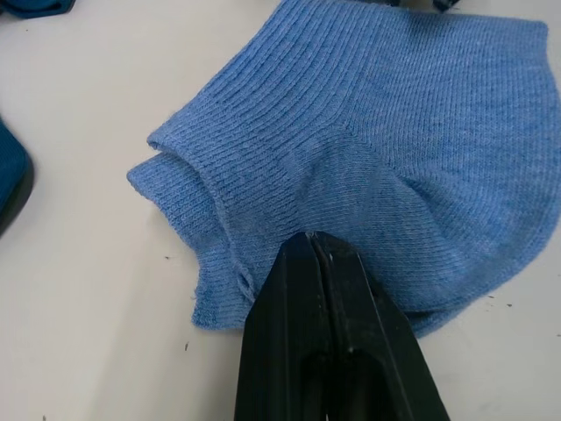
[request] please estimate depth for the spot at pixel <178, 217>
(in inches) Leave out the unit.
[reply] 3.7
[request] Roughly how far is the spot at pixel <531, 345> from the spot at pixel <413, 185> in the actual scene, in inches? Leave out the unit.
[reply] 1.9
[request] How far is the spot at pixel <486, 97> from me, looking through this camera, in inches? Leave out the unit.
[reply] 3.9
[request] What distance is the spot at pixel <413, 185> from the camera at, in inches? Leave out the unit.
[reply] 3.5
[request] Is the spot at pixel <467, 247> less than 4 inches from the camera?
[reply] Yes.
